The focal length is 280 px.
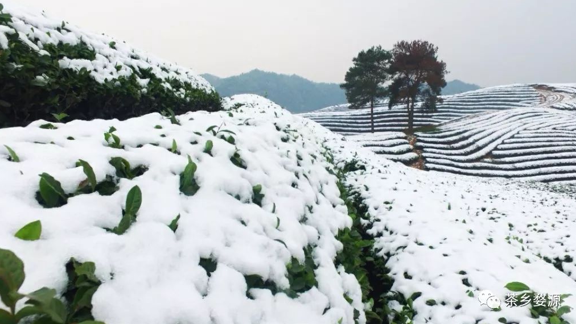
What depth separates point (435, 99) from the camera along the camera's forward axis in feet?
98.8

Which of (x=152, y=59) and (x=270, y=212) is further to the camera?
(x=152, y=59)

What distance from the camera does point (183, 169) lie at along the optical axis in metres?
2.07

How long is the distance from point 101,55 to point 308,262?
4577 mm

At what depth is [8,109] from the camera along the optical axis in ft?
9.56

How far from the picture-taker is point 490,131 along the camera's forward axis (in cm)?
2909

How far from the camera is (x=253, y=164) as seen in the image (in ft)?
9.22

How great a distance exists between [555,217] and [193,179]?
35.7 ft

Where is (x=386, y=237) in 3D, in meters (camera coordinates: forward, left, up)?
(4.09, -1.46, -1.12)

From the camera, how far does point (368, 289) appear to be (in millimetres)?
3257

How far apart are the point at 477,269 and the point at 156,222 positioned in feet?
11.4

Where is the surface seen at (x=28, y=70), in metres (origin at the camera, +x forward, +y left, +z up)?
(2.96, 2.77, 0.98)

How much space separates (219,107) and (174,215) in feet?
23.6

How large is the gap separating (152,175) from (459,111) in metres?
53.3

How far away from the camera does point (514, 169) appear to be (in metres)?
21.2

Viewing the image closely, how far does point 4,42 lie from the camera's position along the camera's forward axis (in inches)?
121

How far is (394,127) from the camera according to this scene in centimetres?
3656

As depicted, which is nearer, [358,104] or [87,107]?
[87,107]

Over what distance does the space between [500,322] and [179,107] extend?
5920 millimetres

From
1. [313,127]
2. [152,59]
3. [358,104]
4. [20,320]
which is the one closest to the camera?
[20,320]

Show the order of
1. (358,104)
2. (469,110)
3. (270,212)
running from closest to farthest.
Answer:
(270,212) → (358,104) → (469,110)

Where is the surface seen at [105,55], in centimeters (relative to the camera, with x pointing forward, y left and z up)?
(480, 317, 185)
